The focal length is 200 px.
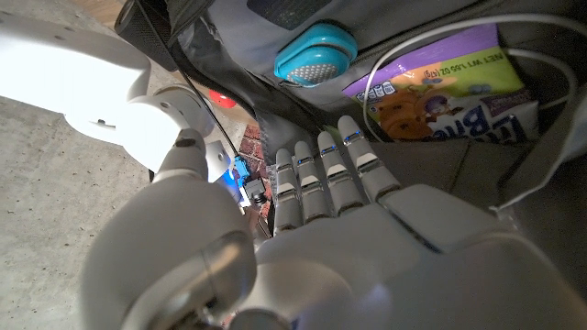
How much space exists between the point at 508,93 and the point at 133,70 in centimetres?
32.8

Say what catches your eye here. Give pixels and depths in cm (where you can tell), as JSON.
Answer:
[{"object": "purple snack packet", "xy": [440, 77], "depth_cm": 17.4}, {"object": "white cord", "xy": [541, 55]}, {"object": "teal oval case", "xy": [316, 53], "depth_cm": 17.5}]

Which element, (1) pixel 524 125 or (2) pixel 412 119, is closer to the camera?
(1) pixel 524 125

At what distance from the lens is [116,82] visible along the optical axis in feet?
0.636

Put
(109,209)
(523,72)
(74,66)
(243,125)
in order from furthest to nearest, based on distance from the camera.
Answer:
(243,125)
(109,209)
(74,66)
(523,72)

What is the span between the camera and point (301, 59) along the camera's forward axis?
186 millimetres

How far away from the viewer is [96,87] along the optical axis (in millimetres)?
188

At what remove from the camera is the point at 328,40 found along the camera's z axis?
16.7cm

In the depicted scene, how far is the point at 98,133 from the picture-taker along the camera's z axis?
211 mm

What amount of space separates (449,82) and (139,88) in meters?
0.294

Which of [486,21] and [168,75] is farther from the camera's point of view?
[168,75]

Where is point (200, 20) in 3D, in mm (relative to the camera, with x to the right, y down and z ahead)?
(-95, -147, 219)

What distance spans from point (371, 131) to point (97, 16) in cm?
73.6

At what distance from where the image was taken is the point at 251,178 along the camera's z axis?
0.263 m

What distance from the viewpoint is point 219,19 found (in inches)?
7.65

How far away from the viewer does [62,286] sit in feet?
2.078

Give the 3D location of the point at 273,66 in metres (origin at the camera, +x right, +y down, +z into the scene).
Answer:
(-0.018, -0.111, 0.238)

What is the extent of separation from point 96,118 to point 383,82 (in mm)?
291
